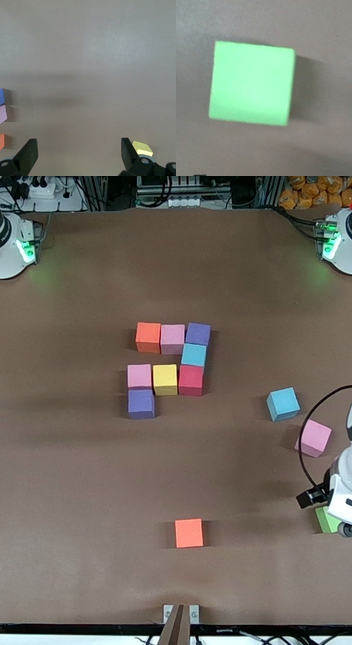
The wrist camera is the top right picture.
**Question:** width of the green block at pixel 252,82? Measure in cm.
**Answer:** approx. 6.1 centimeters

